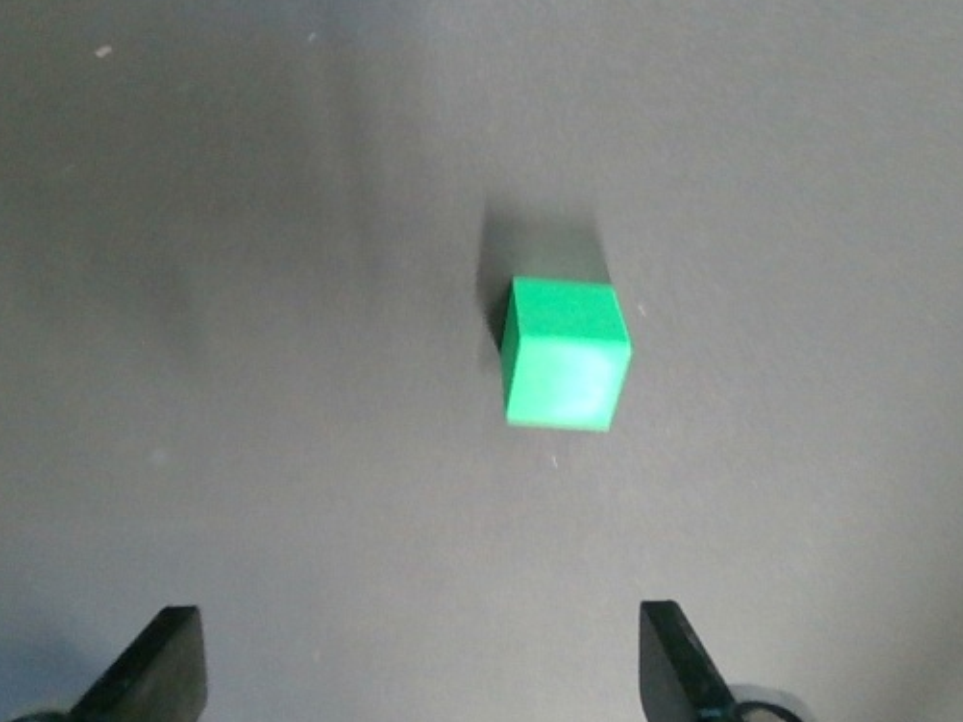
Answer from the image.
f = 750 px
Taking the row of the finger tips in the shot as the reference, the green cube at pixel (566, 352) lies above it.
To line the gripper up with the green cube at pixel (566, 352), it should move 4 cm right and 6 cm up.
